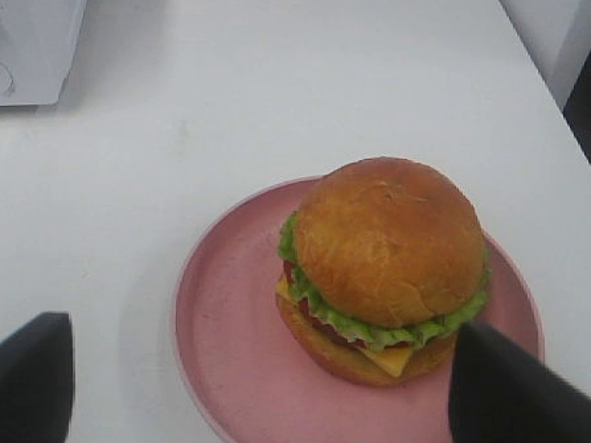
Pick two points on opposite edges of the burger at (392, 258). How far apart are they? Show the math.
Actual span: about 11.7 cm
Endpoints: (304, 347), (459, 192)
Apparent span = sqrt((459 - 304)^2 + (347 - 192)^2) = 219 px
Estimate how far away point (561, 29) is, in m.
0.55
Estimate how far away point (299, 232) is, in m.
0.35
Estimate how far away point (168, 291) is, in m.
0.41
